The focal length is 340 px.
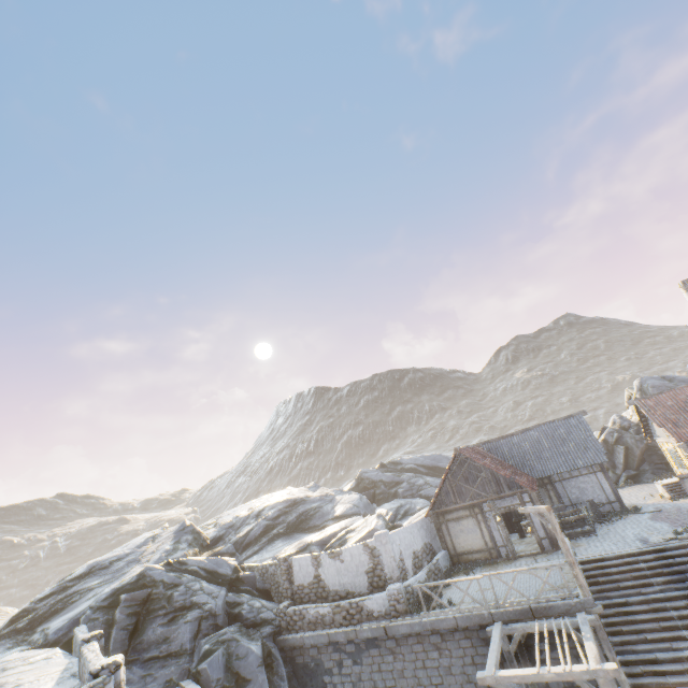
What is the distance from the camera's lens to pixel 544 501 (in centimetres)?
2239

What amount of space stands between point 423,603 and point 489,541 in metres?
6.53

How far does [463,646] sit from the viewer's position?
13.3 meters

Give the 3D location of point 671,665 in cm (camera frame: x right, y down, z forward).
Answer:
(1073, 1055, 1127)

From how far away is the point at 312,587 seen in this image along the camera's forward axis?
17.8 metres

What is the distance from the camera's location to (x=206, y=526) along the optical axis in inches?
1278

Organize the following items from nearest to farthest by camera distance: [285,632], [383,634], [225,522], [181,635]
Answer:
[383,634] → [181,635] → [285,632] → [225,522]

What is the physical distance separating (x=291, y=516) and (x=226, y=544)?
5513 mm

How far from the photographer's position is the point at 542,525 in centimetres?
1786

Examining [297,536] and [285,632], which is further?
[297,536]

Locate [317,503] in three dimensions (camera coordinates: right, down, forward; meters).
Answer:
(-2.46, 14.92, 32.16)

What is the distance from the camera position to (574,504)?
21.4 metres

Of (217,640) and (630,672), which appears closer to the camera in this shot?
(630,672)

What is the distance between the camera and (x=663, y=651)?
1169 centimetres

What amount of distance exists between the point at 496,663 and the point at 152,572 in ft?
54.6

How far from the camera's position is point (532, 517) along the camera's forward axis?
59.5 ft

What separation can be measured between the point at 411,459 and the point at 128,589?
3061cm

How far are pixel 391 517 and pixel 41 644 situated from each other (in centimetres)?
2286

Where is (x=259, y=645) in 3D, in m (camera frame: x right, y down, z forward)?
(-3.91, 13.96, 15.92)

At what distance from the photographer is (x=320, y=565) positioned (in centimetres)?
1789

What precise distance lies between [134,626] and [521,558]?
19.8 metres

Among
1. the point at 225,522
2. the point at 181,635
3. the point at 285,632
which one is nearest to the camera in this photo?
the point at 181,635

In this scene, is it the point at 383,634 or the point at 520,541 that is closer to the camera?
the point at 383,634
